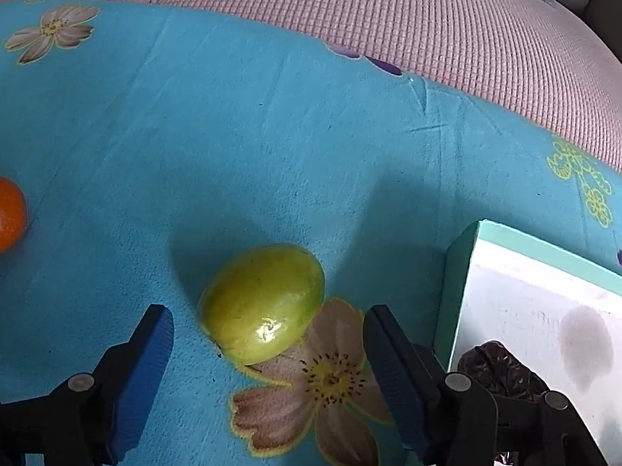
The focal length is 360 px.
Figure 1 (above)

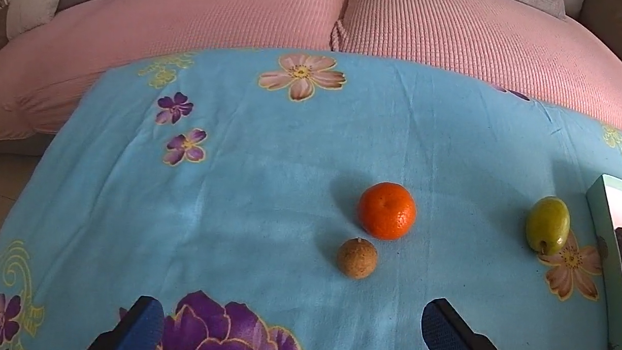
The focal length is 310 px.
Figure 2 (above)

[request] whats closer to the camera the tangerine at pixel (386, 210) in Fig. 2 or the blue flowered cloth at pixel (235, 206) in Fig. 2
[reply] tangerine
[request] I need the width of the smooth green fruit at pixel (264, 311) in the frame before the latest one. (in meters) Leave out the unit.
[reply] 0.048
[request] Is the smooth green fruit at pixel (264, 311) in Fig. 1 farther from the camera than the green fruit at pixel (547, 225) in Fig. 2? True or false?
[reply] false
